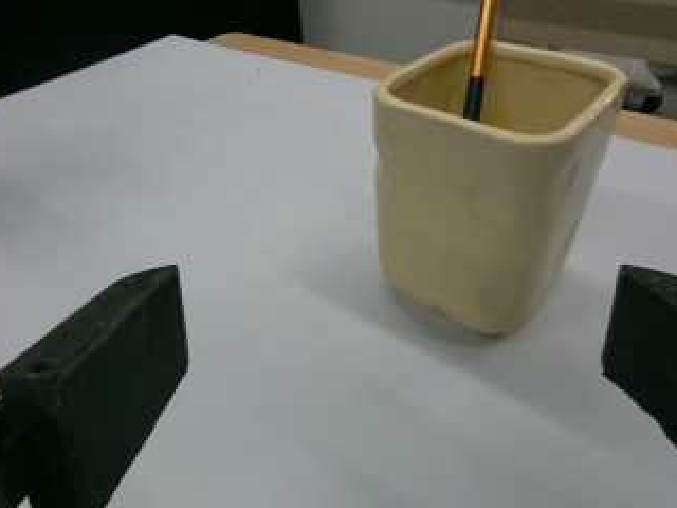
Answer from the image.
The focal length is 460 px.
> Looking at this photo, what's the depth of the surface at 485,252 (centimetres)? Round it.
18cm
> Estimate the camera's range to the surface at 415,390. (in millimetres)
202mm
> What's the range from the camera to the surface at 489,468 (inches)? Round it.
7in
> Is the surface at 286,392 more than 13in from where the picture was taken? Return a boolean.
false
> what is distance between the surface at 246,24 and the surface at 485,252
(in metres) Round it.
1.50m
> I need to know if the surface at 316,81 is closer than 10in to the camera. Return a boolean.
false
